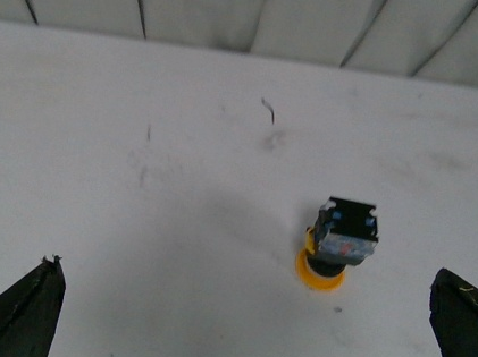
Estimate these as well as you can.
The lateral shift required before the jaws line up with the yellow button at (338, 248) is 8.2 centimeters right.
